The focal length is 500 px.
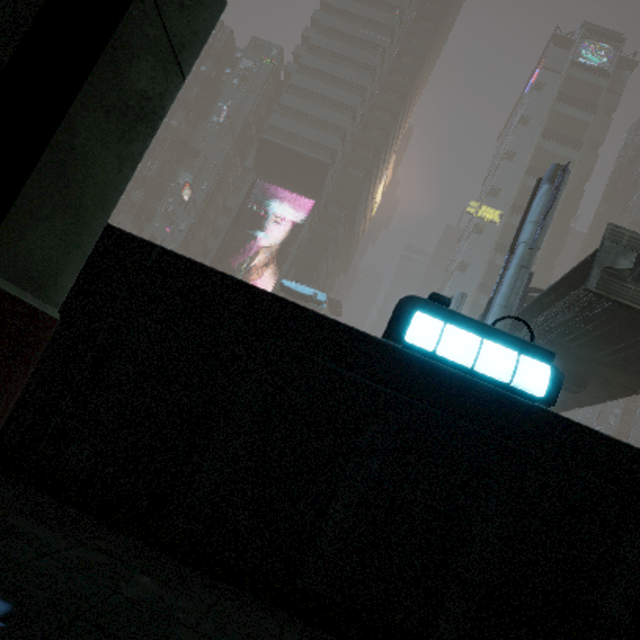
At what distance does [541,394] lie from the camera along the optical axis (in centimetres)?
355

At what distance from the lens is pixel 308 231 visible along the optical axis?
63.8m

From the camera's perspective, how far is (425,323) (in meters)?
3.74

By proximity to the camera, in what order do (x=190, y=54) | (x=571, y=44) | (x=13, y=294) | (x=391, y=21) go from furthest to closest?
(x=571, y=44)
(x=391, y=21)
(x=190, y=54)
(x=13, y=294)

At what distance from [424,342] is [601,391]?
19083 millimetres

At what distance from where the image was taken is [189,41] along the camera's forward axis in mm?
3405

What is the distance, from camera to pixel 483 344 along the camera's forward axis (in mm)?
3706

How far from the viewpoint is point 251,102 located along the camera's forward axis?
226 ft

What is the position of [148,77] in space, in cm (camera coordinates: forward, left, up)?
(313, 102, 142)

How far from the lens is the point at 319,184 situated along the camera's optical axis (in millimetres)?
62404

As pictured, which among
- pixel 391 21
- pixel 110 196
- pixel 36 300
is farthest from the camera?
pixel 391 21

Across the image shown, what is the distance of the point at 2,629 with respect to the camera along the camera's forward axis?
1617mm

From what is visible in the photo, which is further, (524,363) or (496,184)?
(496,184)

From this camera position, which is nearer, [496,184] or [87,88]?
[87,88]

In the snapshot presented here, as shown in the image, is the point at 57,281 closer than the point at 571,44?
Yes

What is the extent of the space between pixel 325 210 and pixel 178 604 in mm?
65332

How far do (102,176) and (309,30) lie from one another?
80.6 m

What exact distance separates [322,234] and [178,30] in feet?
205

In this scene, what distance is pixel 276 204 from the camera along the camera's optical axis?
78.9 m

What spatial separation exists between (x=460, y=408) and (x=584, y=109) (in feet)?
272

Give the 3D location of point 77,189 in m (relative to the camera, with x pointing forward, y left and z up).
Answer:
(2.87, 1.35, 0.72)

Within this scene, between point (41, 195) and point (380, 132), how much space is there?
7170 cm

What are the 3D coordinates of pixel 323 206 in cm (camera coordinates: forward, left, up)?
(6673, -48, 1439)
